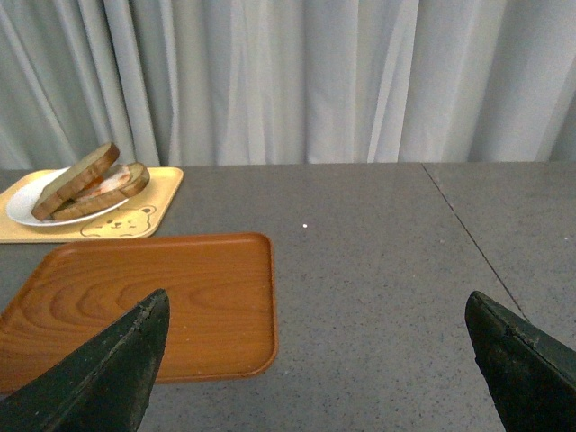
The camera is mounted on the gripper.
**Question:** The brown tray located at (217, 278): left or right of the hand?
**Answer:** Left

**Question:** tcp to the brown tray located at (217, 278) along the approach axis, how far
Roughly is fine.
**Answer:** 28 cm

